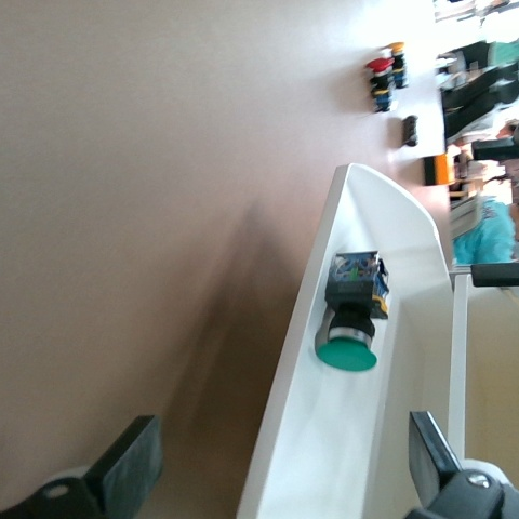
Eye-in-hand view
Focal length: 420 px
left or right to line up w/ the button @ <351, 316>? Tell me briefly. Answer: The answer is right.
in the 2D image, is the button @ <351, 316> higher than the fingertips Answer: Yes.
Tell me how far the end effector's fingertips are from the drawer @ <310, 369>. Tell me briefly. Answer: 10.4cm, roughly.
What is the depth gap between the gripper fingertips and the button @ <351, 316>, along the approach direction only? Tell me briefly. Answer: Estimated 10.7cm.
